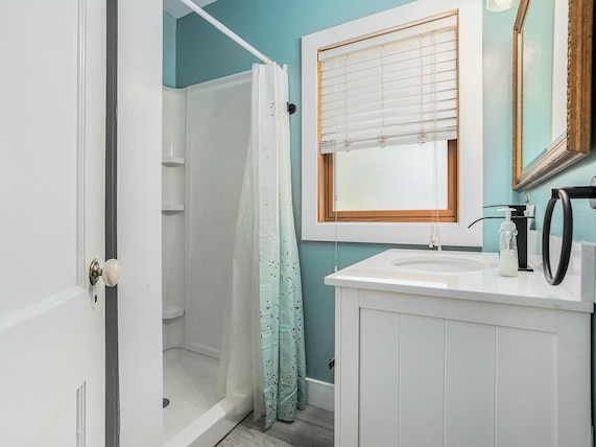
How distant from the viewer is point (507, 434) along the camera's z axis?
670 millimetres

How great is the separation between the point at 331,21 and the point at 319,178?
0.80 m

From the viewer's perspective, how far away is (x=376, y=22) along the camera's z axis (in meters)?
1.50

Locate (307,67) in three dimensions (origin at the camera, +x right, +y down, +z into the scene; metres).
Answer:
(0.05, -0.82, 1.65)

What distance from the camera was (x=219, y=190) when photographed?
1989 mm

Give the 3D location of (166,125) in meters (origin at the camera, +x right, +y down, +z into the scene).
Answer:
(-0.85, -0.63, 2.02)

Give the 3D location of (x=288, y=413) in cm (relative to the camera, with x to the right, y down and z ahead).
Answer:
(-5, 89, 148)

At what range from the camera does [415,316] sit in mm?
763

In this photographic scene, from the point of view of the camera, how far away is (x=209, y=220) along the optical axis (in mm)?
2028

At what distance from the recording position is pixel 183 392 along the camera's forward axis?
1.64 metres

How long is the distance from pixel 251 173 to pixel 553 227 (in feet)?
3.82

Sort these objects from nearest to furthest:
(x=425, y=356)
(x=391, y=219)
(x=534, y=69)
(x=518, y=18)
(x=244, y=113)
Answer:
(x=425, y=356), (x=534, y=69), (x=518, y=18), (x=391, y=219), (x=244, y=113)

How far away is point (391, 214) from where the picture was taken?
157cm

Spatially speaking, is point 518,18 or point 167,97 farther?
point 167,97

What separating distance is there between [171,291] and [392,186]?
152 centimetres

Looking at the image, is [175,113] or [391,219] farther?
[175,113]

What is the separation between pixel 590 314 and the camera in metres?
0.60

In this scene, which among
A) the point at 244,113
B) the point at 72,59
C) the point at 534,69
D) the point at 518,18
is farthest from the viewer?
the point at 244,113

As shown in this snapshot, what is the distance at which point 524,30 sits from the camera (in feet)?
3.45

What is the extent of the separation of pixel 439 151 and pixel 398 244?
48cm

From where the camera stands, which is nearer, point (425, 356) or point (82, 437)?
point (82, 437)

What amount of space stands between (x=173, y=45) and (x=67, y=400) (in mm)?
2338

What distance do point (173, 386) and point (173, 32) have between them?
2.28 meters
